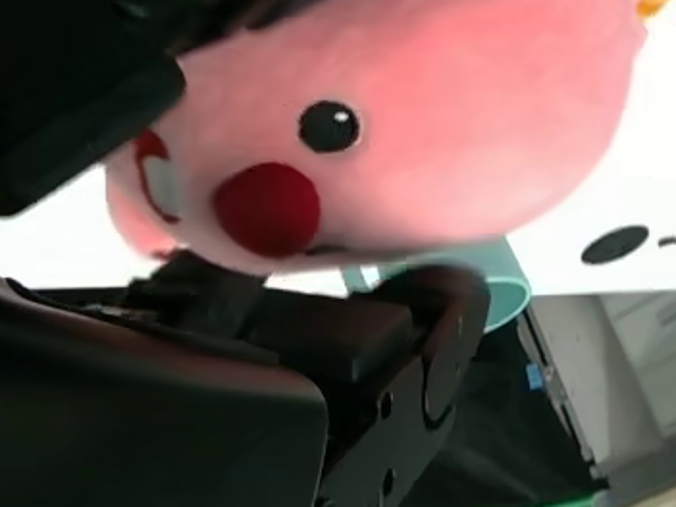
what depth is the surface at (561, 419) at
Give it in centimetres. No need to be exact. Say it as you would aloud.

one hundred twelve centimetres

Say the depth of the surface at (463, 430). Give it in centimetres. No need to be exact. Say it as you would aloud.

one hundred centimetres

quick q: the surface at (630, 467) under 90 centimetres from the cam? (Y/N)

N

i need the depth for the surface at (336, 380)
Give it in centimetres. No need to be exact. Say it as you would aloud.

eleven centimetres

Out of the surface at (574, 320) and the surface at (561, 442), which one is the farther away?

the surface at (574, 320)

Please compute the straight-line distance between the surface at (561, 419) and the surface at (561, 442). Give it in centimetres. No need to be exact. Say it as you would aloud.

five centimetres

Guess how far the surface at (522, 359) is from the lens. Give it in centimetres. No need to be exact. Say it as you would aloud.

one hundred eleven centimetres

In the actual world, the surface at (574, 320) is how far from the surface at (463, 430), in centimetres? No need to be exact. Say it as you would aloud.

one hundred thirty-five centimetres

